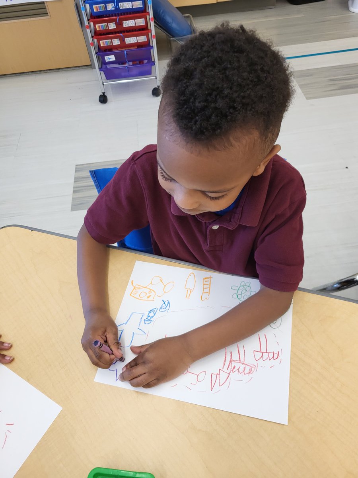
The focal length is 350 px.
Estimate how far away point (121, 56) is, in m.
1.956
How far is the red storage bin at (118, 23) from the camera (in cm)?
178.3
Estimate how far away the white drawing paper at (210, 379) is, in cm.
59.1
